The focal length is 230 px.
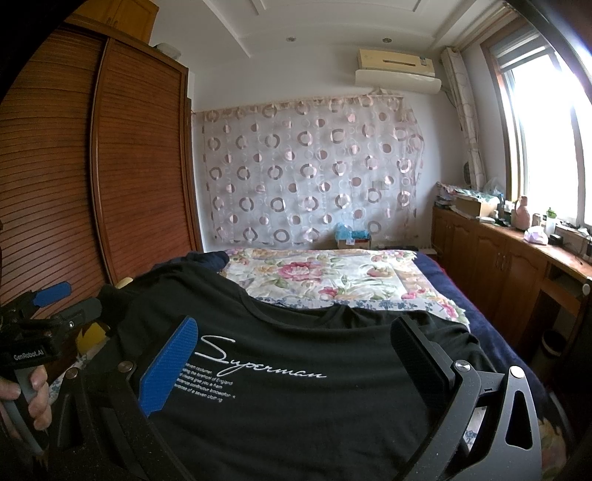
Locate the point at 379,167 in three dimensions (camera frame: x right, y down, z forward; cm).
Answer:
(79.0, -79.2, 192.4)

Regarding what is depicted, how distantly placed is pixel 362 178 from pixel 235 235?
54.05 inches

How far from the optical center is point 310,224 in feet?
7.190

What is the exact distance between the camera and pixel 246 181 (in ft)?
6.970

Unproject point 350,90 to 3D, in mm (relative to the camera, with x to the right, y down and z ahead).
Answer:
(535, -1550, 1730)

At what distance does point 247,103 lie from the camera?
74.57 inches

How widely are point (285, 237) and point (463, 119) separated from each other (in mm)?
2135

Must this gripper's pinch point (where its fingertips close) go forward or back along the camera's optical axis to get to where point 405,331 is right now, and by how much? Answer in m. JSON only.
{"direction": "back", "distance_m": 0.039}

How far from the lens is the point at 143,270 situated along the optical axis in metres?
0.931

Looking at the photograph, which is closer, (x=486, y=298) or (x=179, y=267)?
(x=179, y=267)

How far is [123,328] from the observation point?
27.2cm

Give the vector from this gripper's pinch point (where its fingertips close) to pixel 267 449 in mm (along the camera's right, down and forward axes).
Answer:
(-29, 167, 43)

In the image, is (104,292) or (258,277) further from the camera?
(258,277)

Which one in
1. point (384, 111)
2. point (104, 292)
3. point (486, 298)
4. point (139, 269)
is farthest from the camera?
point (384, 111)

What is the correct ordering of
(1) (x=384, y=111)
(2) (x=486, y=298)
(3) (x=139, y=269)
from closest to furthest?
(3) (x=139, y=269)
(2) (x=486, y=298)
(1) (x=384, y=111)

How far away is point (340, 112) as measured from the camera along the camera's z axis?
1813 millimetres

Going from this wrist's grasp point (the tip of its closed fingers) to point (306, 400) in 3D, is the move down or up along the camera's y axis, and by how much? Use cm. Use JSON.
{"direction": "down", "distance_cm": 14.2}

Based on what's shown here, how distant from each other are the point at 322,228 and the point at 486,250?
1.480 meters

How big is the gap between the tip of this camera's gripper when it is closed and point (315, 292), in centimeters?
93.1

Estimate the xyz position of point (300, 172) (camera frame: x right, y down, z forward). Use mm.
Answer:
(56, -752, 2045)

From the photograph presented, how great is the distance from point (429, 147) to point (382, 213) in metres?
0.857

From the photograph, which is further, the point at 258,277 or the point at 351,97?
the point at 351,97

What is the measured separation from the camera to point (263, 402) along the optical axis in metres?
0.234

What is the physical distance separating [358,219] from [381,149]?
72.0 centimetres

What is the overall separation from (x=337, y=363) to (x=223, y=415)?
17.0 centimetres

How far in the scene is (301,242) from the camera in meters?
2.254

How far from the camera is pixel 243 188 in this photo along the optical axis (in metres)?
2.153
